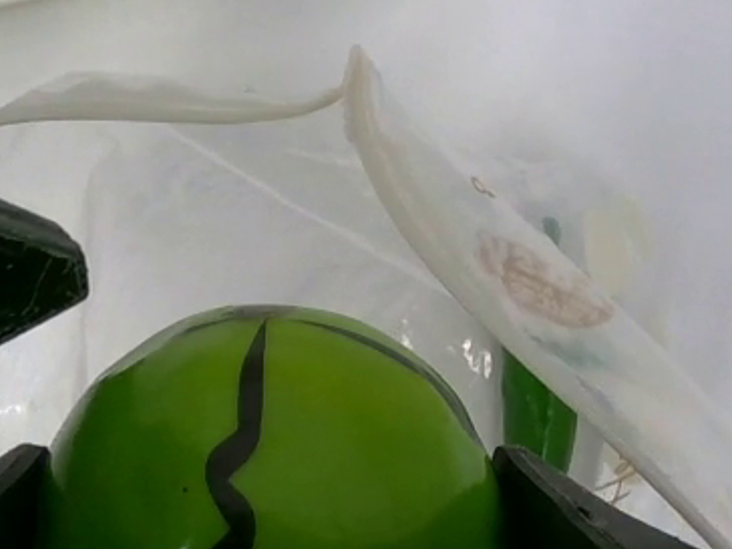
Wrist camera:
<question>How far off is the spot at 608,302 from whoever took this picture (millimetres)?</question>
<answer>329 millimetres from the camera.</answer>
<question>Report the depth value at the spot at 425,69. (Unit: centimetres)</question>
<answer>The spot at 425,69 sits about 34.7 centimetres away.</answer>
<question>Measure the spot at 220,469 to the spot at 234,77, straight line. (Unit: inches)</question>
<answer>Approximately 11.0 inches.</answer>
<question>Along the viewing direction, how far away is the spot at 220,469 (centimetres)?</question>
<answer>Roughly 10.0 centimetres from the viewpoint.</answer>
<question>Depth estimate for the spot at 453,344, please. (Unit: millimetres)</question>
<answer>333 millimetres.</answer>
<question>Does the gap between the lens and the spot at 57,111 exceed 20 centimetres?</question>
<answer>yes</answer>
